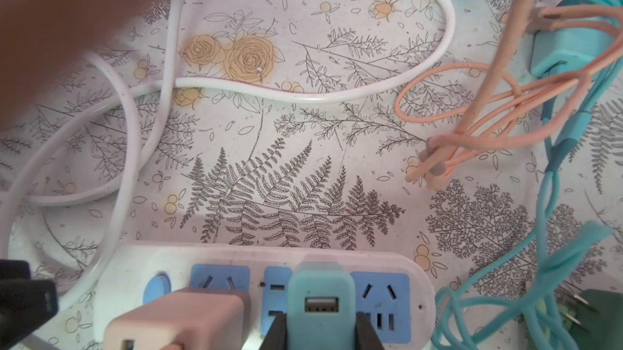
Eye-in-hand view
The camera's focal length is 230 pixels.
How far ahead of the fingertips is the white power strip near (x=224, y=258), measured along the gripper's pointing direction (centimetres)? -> 4.4 cm
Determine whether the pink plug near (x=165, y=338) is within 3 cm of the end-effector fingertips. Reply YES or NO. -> NO
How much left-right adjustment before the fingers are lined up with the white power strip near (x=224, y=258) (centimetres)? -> left: 5.5 cm
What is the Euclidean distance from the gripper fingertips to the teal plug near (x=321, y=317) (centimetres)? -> 1.3 cm
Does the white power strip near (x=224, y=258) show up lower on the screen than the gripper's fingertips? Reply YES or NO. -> NO
